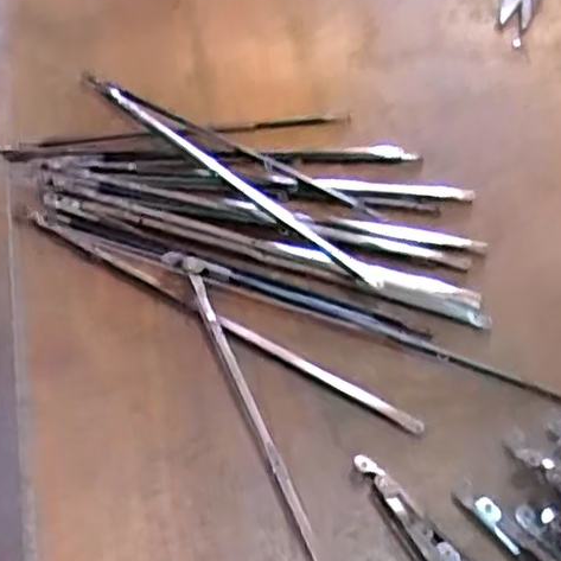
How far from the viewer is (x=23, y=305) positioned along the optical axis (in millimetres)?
303

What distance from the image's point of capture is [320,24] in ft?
1.44

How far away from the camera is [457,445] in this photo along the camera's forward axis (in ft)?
0.89

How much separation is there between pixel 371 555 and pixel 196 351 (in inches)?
3.81

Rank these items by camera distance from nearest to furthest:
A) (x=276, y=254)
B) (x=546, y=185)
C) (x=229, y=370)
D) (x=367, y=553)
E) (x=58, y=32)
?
(x=367, y=553)
(x=229, y=370)
(x=276, y=254)
(x=546, y=185)
(x=58, y=32)

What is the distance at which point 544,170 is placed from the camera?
0.36m

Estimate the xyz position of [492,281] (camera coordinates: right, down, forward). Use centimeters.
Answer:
(8.5, 0.1, 31.5)

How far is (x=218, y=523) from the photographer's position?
25.1 cm

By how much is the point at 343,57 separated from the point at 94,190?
6.31 inches

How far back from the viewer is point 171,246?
319 millimetres

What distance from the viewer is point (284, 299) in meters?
0.31

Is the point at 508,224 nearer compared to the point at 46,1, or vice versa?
the point at 508,224

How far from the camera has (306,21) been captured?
0.44 meters

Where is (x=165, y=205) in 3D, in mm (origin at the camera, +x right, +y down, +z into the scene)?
(-49, -32, 329)

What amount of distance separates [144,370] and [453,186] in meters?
0.16

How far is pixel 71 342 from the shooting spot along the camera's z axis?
0.965 ft

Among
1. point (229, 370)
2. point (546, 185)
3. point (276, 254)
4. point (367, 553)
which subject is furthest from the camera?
point (546, 185)

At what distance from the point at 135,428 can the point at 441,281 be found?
0.439 feet

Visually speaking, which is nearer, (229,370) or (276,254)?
(229,370)

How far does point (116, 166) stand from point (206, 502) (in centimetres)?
15.9

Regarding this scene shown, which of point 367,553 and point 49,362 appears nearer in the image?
point 367,553

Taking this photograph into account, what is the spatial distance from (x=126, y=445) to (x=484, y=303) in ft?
0.48

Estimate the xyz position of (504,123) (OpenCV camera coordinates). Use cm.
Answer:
(10.8, -7.5, 38.1)
